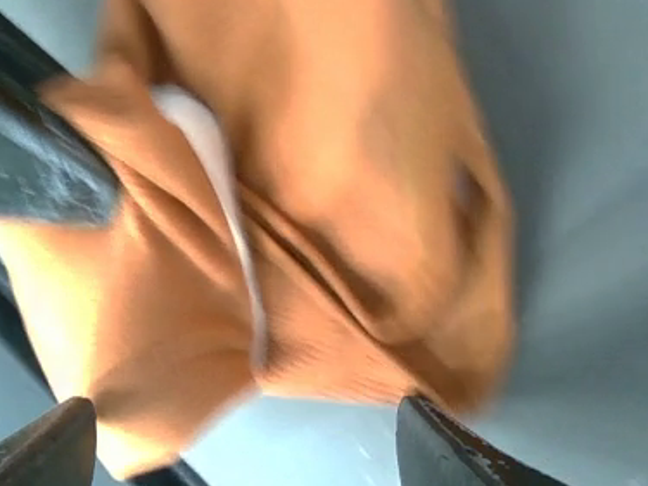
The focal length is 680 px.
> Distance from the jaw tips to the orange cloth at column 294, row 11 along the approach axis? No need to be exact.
3 centimetres
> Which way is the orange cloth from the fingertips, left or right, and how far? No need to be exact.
1 centimetre right
